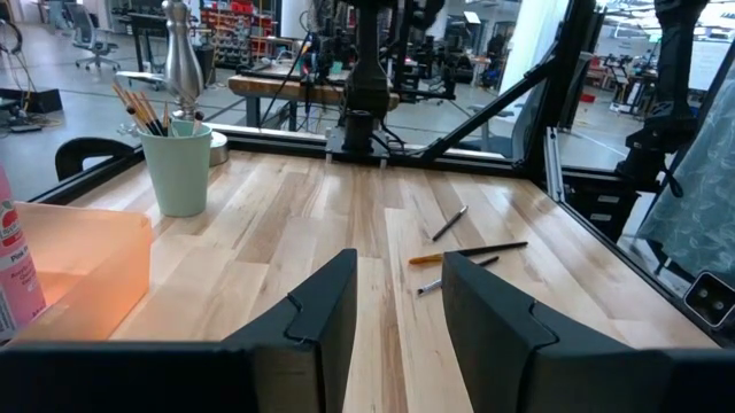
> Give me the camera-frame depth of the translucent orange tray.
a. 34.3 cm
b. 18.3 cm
a.
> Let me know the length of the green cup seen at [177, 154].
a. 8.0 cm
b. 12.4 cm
b.
